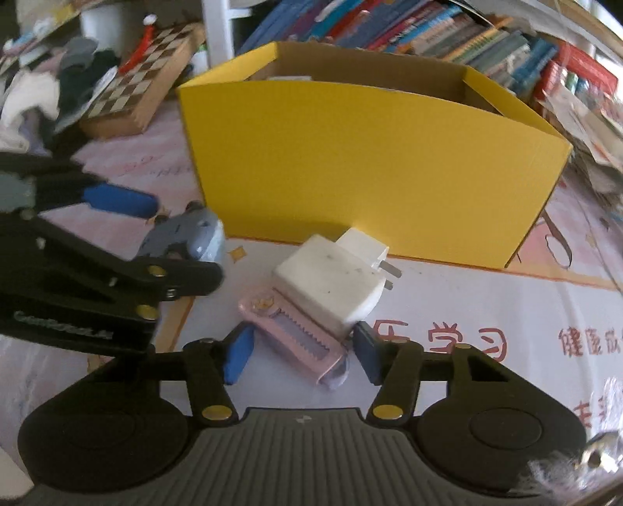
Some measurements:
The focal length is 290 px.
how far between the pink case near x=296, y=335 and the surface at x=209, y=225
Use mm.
77 mm.
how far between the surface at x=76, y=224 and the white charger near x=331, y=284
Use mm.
270 mm.
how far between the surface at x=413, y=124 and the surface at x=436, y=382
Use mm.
139 mm.
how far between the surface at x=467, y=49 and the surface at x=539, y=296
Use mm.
471 mm.
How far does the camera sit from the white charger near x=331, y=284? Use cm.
15.3 cm.
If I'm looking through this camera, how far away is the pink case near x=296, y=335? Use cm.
14.9 cm.
